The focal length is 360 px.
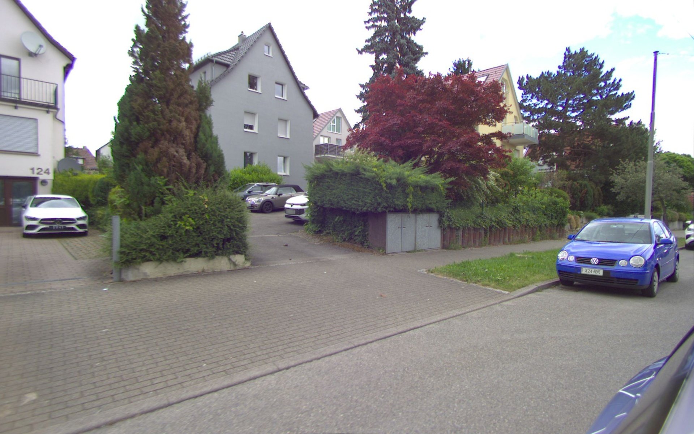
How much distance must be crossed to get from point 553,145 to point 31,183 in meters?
37.5

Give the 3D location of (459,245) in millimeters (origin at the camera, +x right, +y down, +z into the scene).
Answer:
(4206, 1114, 12901)

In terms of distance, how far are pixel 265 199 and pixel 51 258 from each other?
10.9m

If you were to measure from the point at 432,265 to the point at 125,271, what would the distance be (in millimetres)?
6785

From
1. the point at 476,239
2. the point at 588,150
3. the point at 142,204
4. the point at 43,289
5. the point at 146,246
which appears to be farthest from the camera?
the point at 588,150

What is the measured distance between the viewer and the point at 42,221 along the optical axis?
12.1 meters

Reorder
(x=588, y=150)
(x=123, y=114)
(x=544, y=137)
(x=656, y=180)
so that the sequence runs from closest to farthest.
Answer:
(x=123, y=114), (x=656, y=180), (x=544, y=137), (x=588, y=150)

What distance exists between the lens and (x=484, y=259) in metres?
9.54

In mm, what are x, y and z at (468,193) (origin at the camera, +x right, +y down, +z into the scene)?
(6200, -913, 17636)

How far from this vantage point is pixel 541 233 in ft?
56.6

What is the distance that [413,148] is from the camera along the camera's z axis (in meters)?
14.9

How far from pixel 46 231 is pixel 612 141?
39019mm

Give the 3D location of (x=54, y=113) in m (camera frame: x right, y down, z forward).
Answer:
(-13.43, -4.49, 16.76)

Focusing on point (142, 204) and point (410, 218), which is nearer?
point (142, 204)

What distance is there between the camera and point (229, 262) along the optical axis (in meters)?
7.80

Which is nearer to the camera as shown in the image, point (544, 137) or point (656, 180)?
point (656, 180)

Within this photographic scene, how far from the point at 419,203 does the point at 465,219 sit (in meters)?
3.24

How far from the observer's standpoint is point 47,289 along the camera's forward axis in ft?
19.0

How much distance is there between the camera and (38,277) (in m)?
6.65

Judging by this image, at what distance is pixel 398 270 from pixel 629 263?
172 inches

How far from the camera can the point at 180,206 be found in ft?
23.6

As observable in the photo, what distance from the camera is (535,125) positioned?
3326cm

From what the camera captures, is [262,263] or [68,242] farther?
[68,242]
